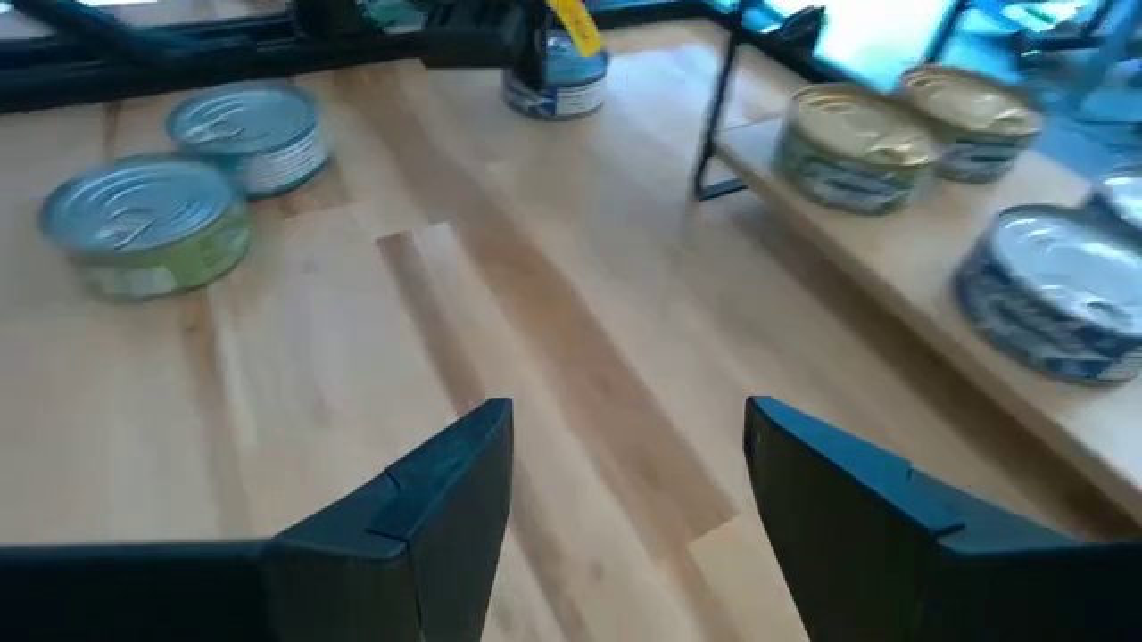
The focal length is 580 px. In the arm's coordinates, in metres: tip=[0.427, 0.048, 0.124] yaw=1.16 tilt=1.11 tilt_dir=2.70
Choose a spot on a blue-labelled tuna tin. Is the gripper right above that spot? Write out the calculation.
Blue-labelled tuna tin: pixel (1048, 275)
Where the gripper would land: (593, 630)
Error right in the image ≈ 0.187 m
Error up in the image ≈ 0.119 m
Image right, in the arm's axes = (cos(yaw), sin(yaw)) = (cos(1.16), sin(1.16)) = (0.399, 0.917)
Image up, in the arm's axes = (-sin(yaw), cos(yaw)) = (-0.917, 0.399)
Move = error right · image right + error up · image up = 0.187 · (0.399, 0.917) + 0.119 · (-0.917, 0.399) = (-0.035, 0.219) m
Target = tip + move = (0.427, 0.048) + (-0.035, 0.219) = (0.392, 0.267) m
Length of the move = √((-0.035)² + 0.219²) = 0.222 m
Lined up (within 0.02 m)? 0.222 ≥ 0.02, so no
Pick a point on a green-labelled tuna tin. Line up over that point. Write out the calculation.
Green-labelled tuna tin: pixel (145, 220)
Where the gripper would land: (593, 630)
Error right in the image ≈ -0.223 m
Error up in the image ≈ 0.170 m
Image right, in the arm's axes = (cos(yaw), sin(yaw)) = (cos(1.16), sin(1.16)) = (0.399, 0.917)
Image up, in the arm's axes = (-sin(yaw), cos(yaw)) = (-0.917, 0.399)
Move = error right · image right + error up · image up = -0.223 · (0.399, 0.917) + 0.170 · (-0.917, 0.399) = (-0.245, -0.137) m
Target = tip + move = (0.427, 0.048) + (-0.245, -0.137) = (0.182, -0.089) m
Length of the move = √((-0.245)² + (-0.137)²) = 0.281 m
Lined up before the move (within 0.02 m)? 0.281 ≥ 0.02, so no
